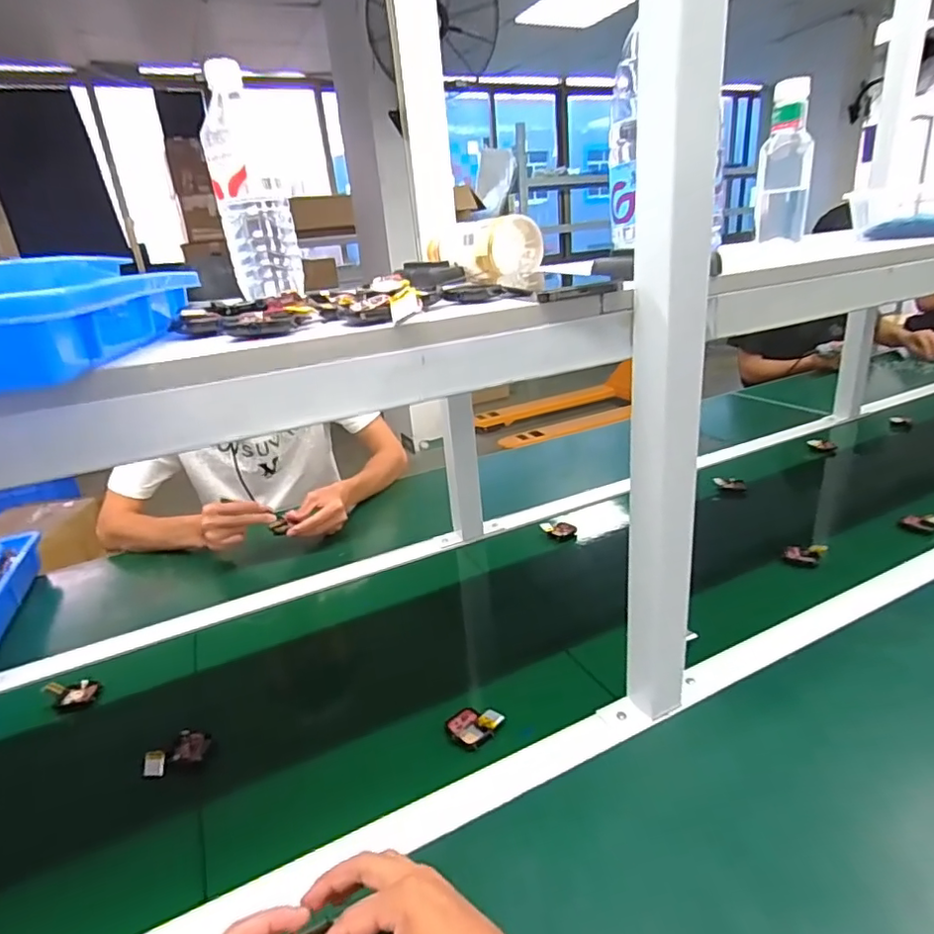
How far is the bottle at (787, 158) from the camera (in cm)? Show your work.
Endpoints: (795, 76), (778, 239)
Real span ≈ 22.3 cm
Span in pixels = √((795 - 778)² + (239 - 76)²) = 164 px
Focal length ≈ 570 px
Distance from the camera = focal length × real span / span in pixels = 570 × 22.3 / 164 = 77.5 cm
